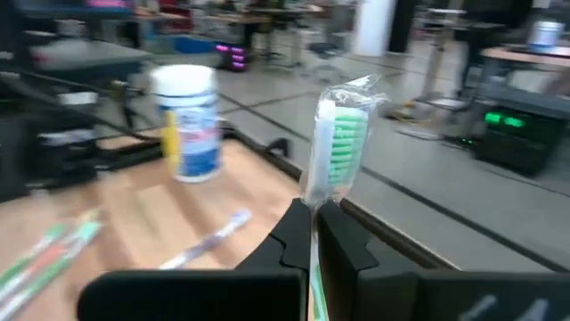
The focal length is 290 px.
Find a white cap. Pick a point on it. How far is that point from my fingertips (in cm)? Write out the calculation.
Where the fingertips would meet: at (313, 211), depth ≈ 10.9 cm
White cap: at (176, 79), depth ≈ 49.2 cm
Ahead = object depth - fingertip depth = 49.2 - 10.9 = 38.3 cm
Right of the fingertips ≈ -19.5 cm
Down from the fingertips ≈ -15.8 cm
Distance = √(ahead² + right² + down²) = √(38.3² + (-19.5)² + (-15.8)²) = 45.8 cm
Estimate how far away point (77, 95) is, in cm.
51.6
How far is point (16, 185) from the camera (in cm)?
50.5
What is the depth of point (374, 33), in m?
5.929
